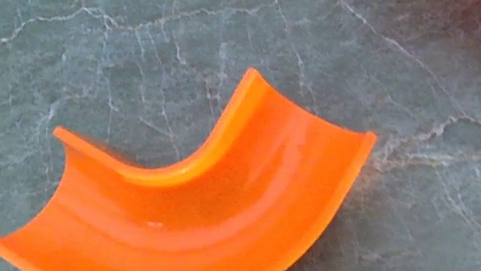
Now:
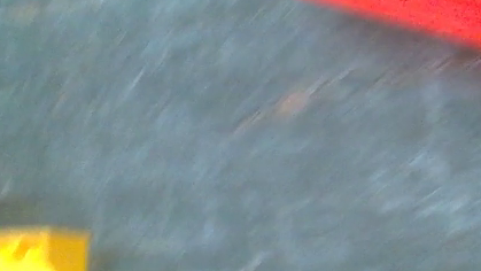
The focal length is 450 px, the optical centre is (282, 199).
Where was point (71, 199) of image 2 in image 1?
out of view
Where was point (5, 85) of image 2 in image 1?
out of view
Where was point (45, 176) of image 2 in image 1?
out of view
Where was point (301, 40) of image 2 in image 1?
[364, 56]
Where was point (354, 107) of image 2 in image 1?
[466, 188]
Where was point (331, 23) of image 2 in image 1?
[419, 25]
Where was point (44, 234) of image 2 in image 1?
out of view
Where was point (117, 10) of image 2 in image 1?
out of view
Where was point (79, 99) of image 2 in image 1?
out of view
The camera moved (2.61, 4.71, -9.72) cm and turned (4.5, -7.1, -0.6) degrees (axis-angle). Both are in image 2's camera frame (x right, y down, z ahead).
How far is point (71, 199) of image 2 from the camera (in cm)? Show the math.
In image 1: out of view, so can't triangulate
Depth by eye ≈ 22.3 cm
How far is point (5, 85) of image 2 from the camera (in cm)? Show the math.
In image 1: out of view, so can't triangulate
Depth by eye ≈ 24.2 cm
